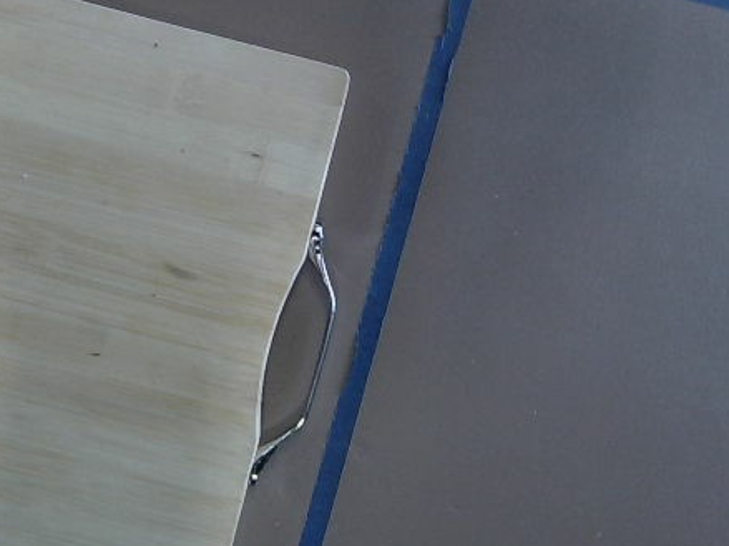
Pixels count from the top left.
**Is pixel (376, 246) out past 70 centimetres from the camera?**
nope

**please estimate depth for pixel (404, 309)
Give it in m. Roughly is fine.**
Around 0.34 metres.

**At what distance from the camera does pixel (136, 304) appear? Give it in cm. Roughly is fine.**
That's 32 centimetres.

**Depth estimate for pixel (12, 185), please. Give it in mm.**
It's 315 millimetres away.

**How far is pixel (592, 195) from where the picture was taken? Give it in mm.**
Close to 337 millimetres.

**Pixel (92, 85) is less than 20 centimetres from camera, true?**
nope

